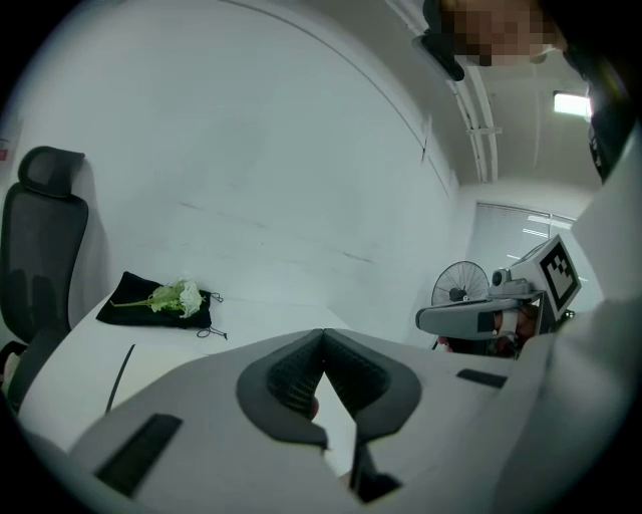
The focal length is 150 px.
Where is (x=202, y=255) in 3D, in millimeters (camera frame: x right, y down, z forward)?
(-421, -6, 457)

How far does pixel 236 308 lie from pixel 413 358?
584 mm

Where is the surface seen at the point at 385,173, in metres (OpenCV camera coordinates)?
(0.395, -0.517, 0.827)

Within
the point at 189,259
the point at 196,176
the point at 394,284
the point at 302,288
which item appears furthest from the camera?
the point at 394,284

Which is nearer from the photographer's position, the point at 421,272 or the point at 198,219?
the point at 198,219

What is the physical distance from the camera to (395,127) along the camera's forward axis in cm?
79.4

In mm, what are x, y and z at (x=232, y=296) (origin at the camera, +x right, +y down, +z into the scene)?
(-354, 157, 543)

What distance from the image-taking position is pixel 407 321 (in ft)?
5.032

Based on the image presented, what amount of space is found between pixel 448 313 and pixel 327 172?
2.253 ft

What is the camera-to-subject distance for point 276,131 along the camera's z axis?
0.478 m

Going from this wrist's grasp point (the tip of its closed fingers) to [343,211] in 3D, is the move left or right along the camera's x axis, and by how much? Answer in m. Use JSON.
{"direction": "right", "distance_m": 0.101}

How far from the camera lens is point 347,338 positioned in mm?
90

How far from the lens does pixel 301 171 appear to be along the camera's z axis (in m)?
0.575

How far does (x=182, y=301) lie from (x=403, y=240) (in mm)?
1289

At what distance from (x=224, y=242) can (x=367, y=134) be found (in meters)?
0.900

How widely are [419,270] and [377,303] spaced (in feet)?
2.223

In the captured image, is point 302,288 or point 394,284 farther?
point 394,284

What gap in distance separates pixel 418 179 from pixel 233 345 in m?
1.522

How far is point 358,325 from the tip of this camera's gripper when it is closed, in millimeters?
1041

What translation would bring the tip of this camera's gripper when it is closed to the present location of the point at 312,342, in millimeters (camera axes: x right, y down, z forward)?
(-14, 3, -18)

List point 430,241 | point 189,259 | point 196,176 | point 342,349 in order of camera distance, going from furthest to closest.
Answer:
1. point 430,241
2. point 189,259
3. point 196,176
4. point 342,349

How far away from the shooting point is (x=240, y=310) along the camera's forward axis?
49.8cm

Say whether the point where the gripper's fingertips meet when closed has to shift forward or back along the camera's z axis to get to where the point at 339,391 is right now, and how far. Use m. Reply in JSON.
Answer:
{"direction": "back", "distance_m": 0.025}

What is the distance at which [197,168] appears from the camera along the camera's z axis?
38.1 centimetres

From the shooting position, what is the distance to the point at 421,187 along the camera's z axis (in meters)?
1.088

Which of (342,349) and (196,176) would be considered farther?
(196,176)

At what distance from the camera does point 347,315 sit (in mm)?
925
